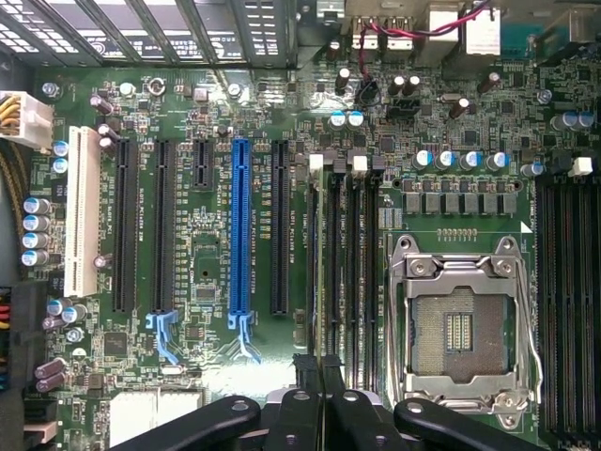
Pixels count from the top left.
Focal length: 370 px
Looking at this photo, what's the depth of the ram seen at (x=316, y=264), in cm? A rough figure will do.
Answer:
20 cm
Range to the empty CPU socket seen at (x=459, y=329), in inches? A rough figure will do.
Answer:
8 in
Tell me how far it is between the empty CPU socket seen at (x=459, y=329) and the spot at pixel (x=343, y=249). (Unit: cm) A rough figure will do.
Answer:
7 cm
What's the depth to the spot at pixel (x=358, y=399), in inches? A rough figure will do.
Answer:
4 in
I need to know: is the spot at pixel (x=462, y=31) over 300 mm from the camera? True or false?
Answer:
False
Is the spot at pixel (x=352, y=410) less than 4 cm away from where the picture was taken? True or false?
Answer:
False
